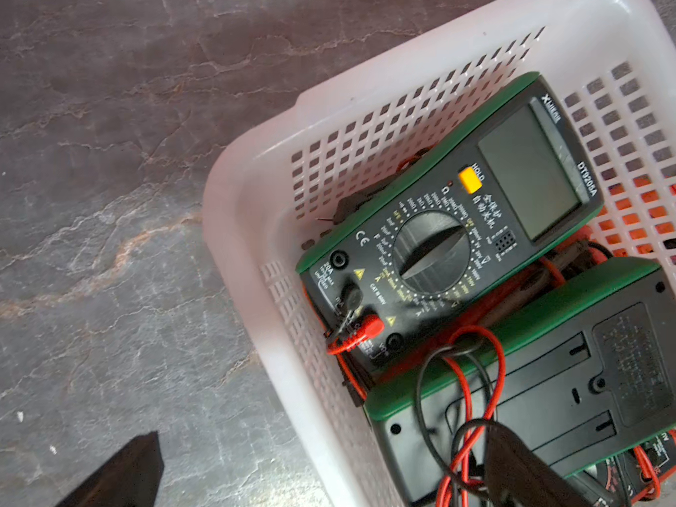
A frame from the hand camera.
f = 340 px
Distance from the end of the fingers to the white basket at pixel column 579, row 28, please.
About 24.7 centimetres
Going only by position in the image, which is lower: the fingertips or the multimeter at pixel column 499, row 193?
The fingertips
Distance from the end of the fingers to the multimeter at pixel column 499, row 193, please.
About 15.6 centimetres
